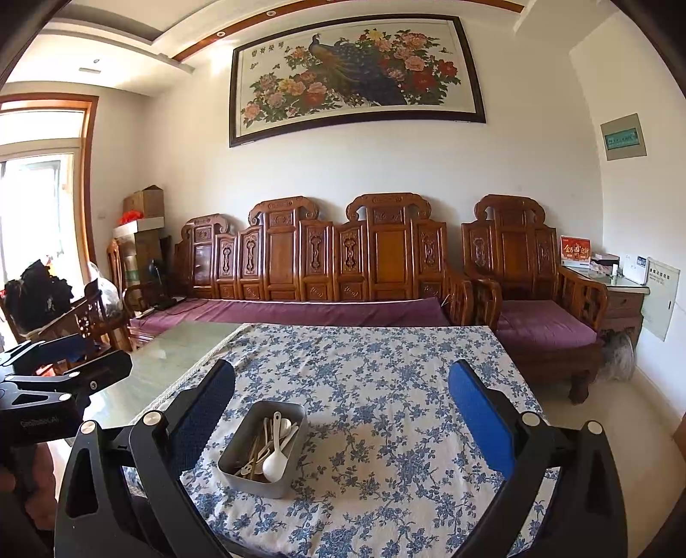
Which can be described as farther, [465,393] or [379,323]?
[379,323]

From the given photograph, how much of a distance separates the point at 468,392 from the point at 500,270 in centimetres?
161.6

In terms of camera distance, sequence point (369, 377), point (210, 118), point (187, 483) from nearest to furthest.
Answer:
point (187, 483)
point (369, 377)
point (210, 118)

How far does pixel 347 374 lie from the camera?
702 mm

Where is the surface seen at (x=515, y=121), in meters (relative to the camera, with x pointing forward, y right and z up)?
(1.215, 1.168, 1.133)

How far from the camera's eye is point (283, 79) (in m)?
1.438

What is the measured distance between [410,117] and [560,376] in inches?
66.63

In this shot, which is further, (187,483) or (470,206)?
(470,206)

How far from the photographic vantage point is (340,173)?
1.596 meters

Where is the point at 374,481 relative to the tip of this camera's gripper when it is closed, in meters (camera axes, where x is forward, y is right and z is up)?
(0.236, 0.056, -0.294)

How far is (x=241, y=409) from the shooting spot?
0.563m

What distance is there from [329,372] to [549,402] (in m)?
1.185

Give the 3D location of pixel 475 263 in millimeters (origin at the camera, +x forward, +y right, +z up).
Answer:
(1457, 816, 158)

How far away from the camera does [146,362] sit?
750 millimetres

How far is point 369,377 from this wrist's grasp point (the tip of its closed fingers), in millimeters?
592

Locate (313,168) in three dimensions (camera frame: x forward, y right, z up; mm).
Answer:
(1622, -189, 809)

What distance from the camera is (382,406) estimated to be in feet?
1.852

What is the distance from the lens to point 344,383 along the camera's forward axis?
66.3 cm

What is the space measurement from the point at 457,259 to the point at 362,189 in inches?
29.61

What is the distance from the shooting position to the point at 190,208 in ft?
6.209

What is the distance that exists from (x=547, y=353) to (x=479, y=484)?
2.831 ft

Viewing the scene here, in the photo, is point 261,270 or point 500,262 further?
point 261,270

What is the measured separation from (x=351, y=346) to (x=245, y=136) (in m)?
1.704

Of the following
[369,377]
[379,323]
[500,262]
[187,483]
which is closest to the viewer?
[187,483]

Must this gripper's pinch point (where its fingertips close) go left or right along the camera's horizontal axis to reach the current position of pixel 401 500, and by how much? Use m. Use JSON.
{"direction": "right", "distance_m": 0.097}

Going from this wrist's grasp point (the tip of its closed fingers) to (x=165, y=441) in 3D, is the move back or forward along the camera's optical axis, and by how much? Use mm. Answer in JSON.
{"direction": "back", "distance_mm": 69}

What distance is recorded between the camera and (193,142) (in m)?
1.726
